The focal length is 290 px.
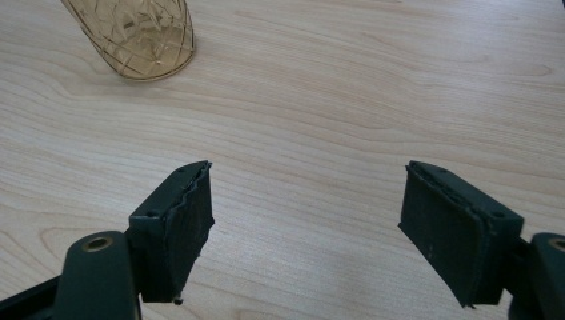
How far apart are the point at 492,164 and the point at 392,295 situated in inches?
3.96

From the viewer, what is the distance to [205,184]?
3.61 inches

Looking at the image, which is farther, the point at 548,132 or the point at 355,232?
the point at 548,132

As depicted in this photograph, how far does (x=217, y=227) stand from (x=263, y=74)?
11.9 centimetres

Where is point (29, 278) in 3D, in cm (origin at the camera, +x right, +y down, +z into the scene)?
(-12.5, 5.9, 14.3)

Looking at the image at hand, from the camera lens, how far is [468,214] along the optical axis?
0.067 m

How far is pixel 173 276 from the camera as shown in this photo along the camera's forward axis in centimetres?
6.9

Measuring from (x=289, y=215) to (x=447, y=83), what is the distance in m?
0.149

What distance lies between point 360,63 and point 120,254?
0.674 feet

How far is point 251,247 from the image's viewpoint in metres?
0.148

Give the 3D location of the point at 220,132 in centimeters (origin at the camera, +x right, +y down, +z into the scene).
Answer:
(-4.0, -1.7, 18.8)

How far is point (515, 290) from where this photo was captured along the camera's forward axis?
6.4 centimetres

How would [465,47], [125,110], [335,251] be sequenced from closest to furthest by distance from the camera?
1. [335,251]
2. [125,110]
3. [465,47]

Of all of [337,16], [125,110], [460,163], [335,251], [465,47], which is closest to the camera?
[335,251]

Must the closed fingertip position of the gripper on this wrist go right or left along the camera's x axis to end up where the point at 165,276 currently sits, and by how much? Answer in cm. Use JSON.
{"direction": "left", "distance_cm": 3.6}

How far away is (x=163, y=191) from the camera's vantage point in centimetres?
7.7

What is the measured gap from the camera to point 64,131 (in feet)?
0.632

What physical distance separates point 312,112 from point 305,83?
2.8 centimetres

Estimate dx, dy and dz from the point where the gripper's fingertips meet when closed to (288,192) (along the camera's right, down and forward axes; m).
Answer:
(-0.005, 0.012, 0.051)

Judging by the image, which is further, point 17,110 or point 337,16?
point 337,16

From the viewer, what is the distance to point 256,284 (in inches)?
5.43

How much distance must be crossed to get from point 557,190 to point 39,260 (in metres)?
0.279

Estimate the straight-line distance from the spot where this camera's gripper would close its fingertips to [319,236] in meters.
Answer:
0.051

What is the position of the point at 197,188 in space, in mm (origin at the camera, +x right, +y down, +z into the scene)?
(-25, 9, 85)

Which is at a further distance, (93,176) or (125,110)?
(125,110)

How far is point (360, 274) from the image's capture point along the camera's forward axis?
0.139 m

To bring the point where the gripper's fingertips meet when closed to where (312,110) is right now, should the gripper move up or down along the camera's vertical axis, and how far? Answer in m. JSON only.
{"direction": "up", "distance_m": 0.040}
